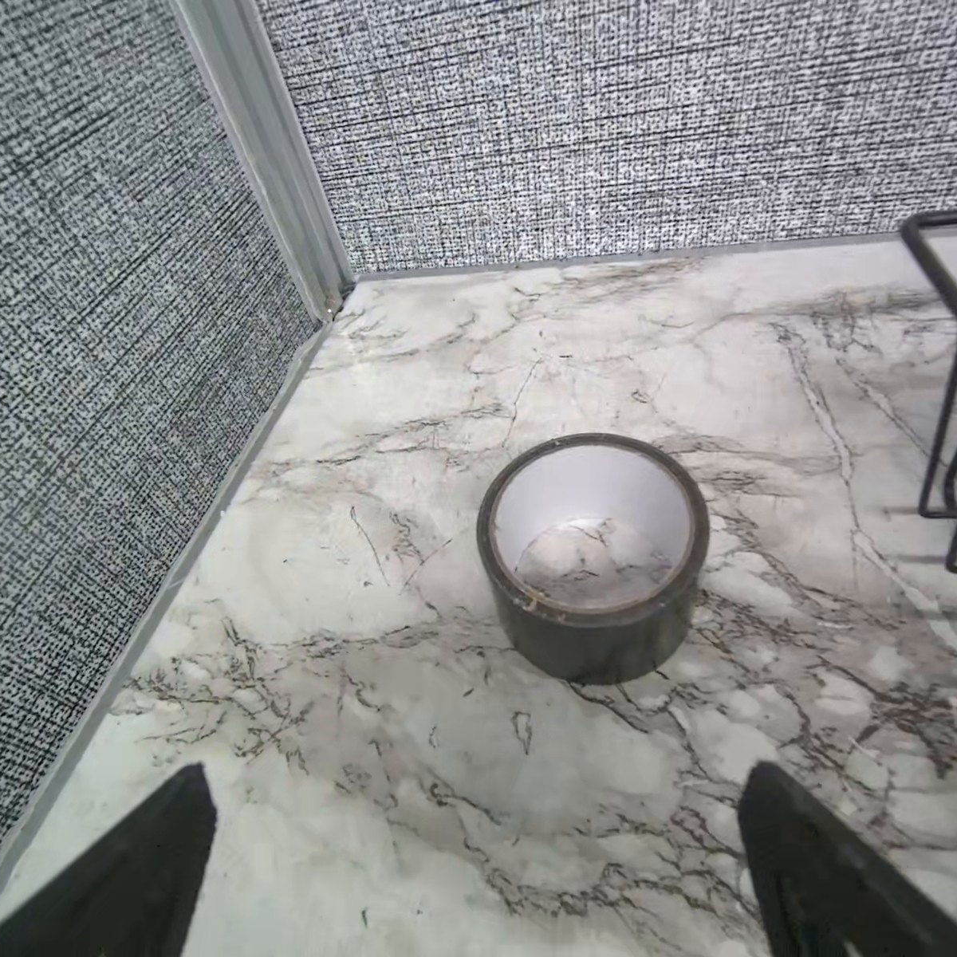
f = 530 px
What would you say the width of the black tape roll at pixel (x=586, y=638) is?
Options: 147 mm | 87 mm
87 mm
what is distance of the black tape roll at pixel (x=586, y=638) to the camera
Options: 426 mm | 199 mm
199 mm
